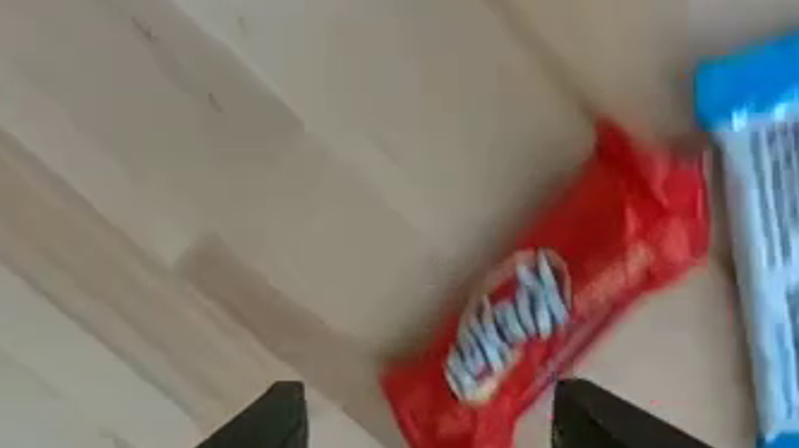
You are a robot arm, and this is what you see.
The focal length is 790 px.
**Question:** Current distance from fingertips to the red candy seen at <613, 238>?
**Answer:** 50 millimeters from the fingertips.

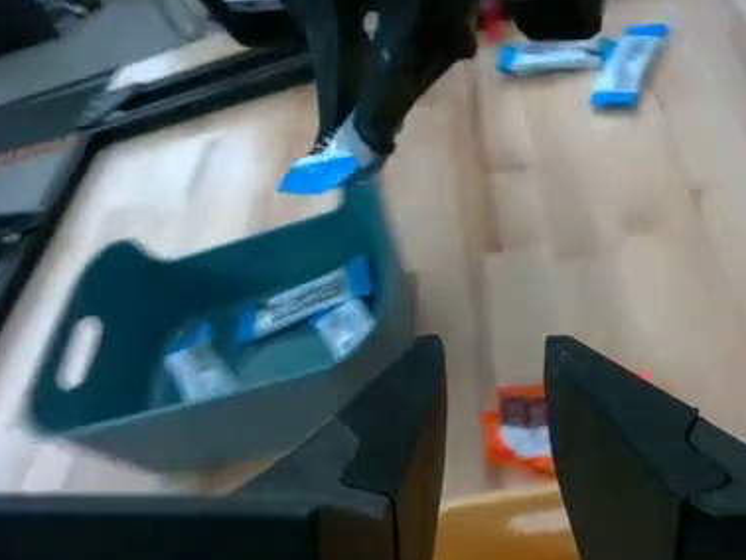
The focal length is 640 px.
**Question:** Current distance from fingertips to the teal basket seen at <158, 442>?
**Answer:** 274 millimeters from the fingertips.

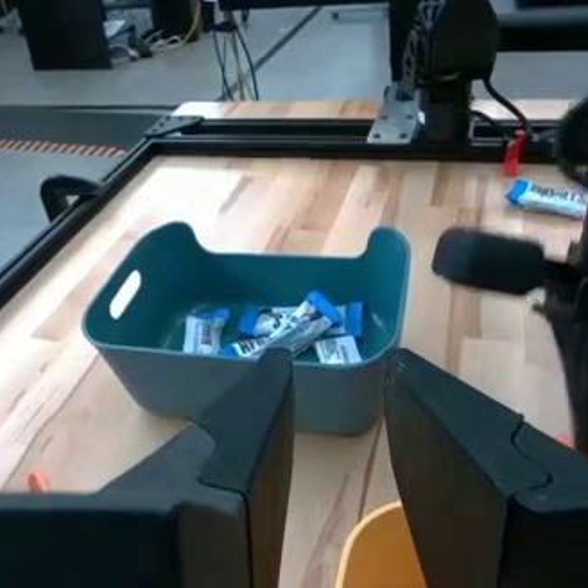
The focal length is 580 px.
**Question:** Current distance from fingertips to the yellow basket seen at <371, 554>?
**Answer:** 167 millimeters from the fingertips.

